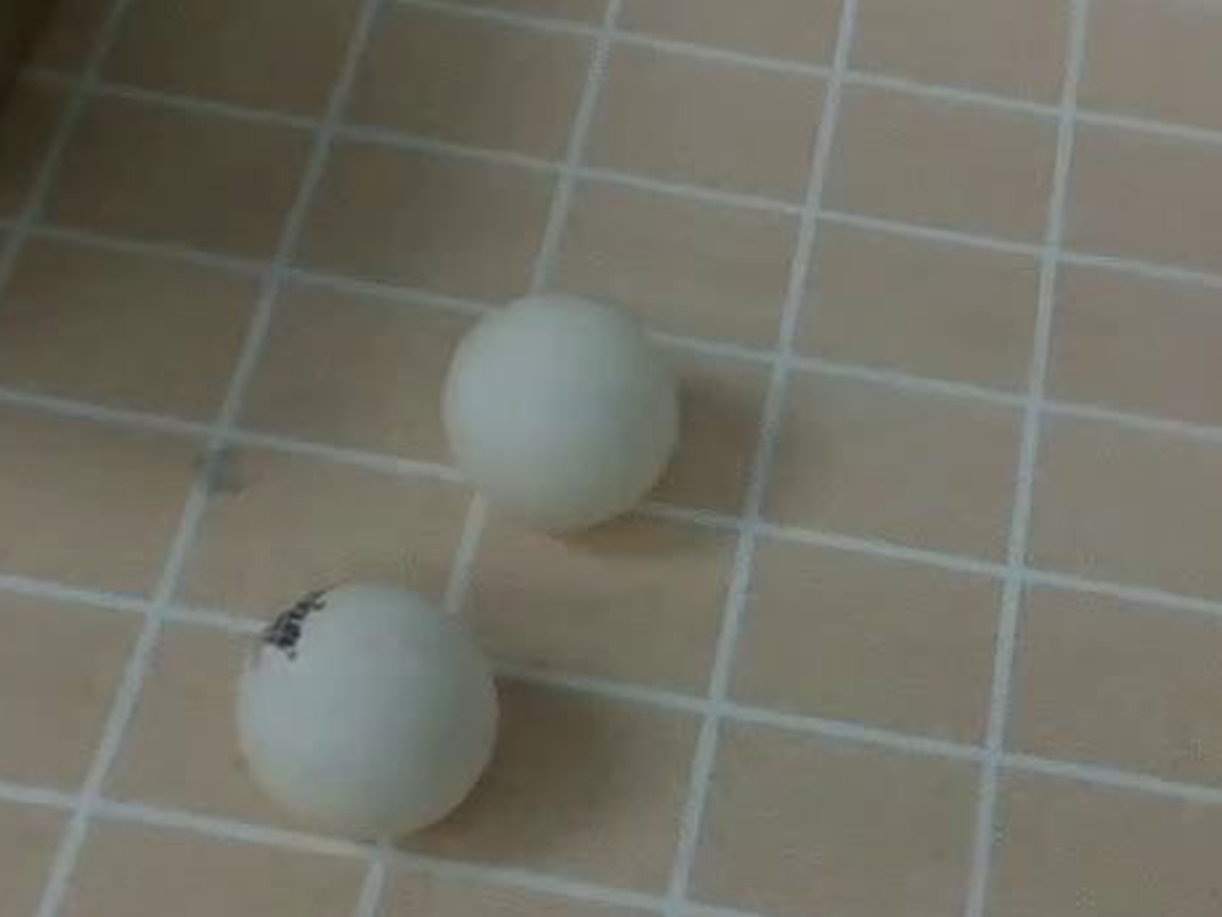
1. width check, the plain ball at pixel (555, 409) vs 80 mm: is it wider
No.
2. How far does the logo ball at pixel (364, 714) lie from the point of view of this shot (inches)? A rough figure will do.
14
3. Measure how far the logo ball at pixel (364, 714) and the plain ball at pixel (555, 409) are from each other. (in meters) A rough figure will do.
0.07
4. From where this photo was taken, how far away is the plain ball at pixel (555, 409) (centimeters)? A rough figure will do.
40
